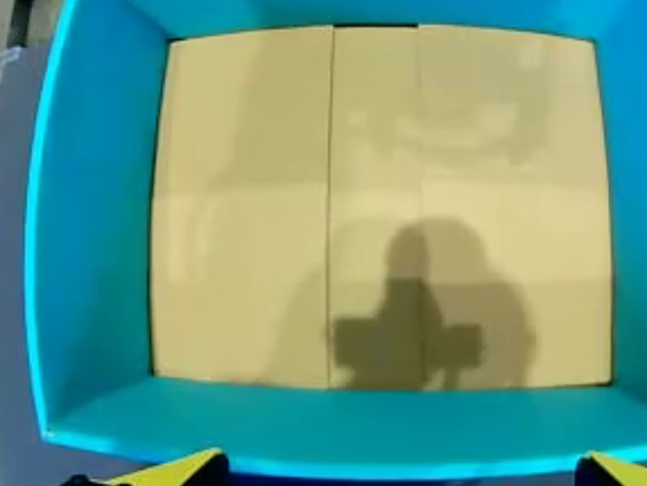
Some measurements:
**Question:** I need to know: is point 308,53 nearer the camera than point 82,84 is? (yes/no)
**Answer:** no

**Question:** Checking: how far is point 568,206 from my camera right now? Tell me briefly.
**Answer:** Around 318 mm.

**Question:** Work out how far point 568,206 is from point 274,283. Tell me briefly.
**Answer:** Around 224 mm.

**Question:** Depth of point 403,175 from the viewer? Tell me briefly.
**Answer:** Estimated at 339 mm.

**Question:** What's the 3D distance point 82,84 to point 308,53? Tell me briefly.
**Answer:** It's about 173 mm.

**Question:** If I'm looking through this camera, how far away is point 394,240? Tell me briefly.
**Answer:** It's 337 mm away.

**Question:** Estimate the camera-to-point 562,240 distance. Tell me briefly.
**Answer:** Depth: 317 mm.

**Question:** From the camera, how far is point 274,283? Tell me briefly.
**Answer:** Estimated at 348 mm.

